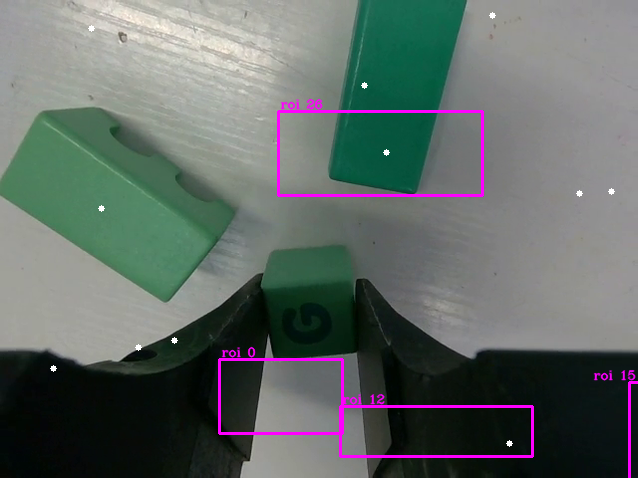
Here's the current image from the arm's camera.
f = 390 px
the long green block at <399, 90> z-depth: 0.118 m
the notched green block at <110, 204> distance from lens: 0.112 m
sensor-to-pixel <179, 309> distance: 0.159 m
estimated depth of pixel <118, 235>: 0.115 m
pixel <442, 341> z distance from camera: 0.168 m
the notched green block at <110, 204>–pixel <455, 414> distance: 0.108 m
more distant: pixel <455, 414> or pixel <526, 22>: pixel <526, 22>
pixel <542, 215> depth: 0.150 m
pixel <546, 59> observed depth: 0.130 m
